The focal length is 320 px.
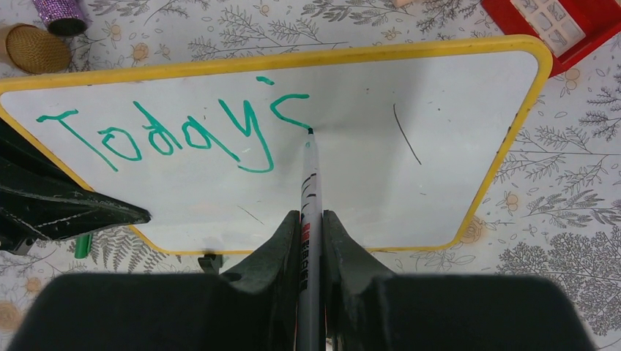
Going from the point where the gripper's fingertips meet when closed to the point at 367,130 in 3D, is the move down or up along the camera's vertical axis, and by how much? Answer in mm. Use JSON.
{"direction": "up", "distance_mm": 48}

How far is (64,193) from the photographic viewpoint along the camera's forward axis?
0.231 metres

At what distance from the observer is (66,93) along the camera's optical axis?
0.172m

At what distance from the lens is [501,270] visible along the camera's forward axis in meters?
0.316

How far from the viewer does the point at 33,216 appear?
24.0 centimetres

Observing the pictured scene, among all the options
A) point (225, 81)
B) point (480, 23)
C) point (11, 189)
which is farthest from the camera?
point (480, 23)

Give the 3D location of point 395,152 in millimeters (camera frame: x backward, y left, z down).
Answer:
(-206, -53, -17)

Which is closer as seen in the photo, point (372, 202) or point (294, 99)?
point (294, 99)

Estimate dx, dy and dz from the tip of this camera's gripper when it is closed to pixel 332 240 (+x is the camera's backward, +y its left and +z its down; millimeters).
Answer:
(44, -7, 2)

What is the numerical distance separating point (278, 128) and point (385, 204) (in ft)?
0.371

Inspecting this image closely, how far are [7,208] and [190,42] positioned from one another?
221mm

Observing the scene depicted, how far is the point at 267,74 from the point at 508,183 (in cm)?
27.0

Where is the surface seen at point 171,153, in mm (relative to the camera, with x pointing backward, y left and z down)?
(-207, 93, -17)

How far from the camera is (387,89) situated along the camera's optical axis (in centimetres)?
16.6

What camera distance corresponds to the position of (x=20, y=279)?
37.6 centimetres

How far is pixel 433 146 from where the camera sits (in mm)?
201

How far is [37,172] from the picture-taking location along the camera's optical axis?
22.8 centimetres

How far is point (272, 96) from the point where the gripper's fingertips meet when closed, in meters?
0.069

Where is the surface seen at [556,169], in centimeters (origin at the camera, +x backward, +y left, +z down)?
(-30.5, -23.7, -1.0)

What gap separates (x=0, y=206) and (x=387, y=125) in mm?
270

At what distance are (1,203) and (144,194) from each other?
0.091 m

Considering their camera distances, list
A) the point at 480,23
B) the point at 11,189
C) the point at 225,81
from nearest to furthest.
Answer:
the point at 225,81
the point at 11,189
the point at 480,23

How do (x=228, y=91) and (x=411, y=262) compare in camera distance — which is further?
(x=411, y=262)

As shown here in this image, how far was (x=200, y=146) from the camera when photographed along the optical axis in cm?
20.2

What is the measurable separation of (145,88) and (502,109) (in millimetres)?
194

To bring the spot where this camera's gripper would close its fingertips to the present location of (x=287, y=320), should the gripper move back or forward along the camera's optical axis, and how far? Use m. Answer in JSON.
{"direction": "back", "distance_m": 0.072}

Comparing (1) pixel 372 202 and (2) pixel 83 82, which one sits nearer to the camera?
(2) pixel 83 82
